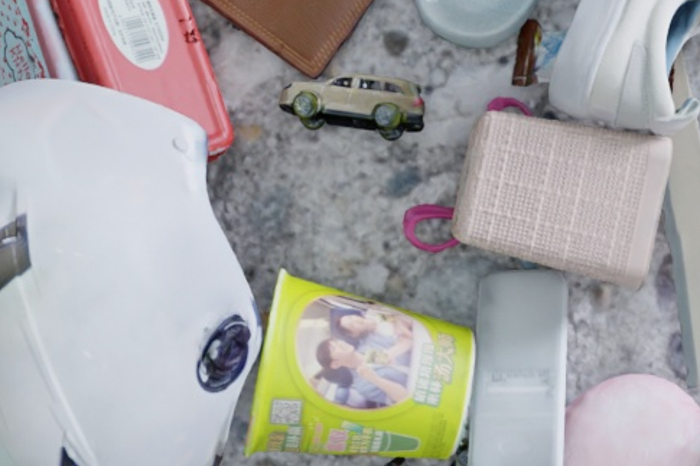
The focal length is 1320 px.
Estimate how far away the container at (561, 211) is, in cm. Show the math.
Edge pixels: (461, 176), (661, 215)
Real span ≈ 12.1 cm
Span in pixels = √((661 − 461)² + (215 − 176)²) = 204 px
Depth = focal length × real span ÷ span in pixels = 1320 × 12.1 ÷ 204 = 78.3 cm
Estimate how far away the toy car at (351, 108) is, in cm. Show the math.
Edge pixels: (279, 95), (424, 113)
Real span ≈ 9.0 cm
Span in pixels = √((424 − 279)² + (113 − 95)²) = 146 px
Depth = focal length × real span ÷ span in pixels = 1320 × 9.0 ÷ 146 = 81.4 cm
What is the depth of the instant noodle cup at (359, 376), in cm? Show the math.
Edge pixels: (256, 369), (474, 369)
Real span ≈ 13.0 cm
Span in pixels = 474 − 256 = 218 px
Depth = focal length × real span ÷ span in pixels = 1320 × 13.0 ÷ 218 = 78.7 cm
